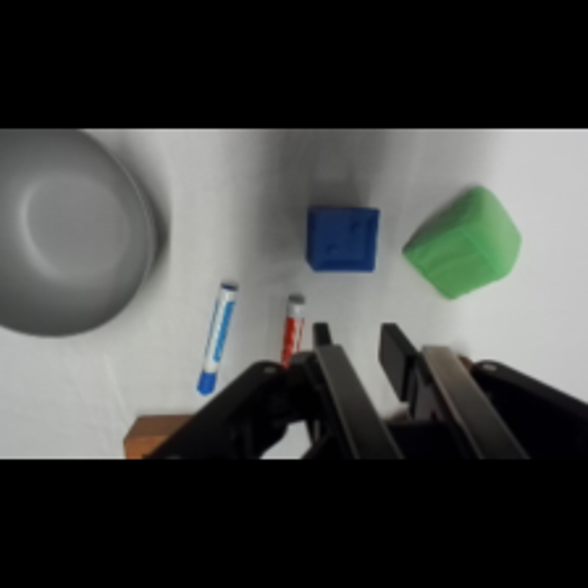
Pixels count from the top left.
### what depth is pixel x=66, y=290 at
I'd estimate 12.5 inches.

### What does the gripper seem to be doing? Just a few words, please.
Reaching toward objects on a table

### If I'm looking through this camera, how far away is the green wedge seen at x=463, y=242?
Roughly 12.0 inches from the viewpoint.

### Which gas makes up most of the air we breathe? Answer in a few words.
Nitrogen

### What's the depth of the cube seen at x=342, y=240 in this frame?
Estimated at 11.2 inches.

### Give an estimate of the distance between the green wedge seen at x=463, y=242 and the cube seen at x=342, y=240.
The distance is about 4.8 inches.

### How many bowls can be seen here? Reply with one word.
One

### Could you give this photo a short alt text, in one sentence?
A robot gripper reaches over a white surface with a gray bowl, markers and colorful blocks.

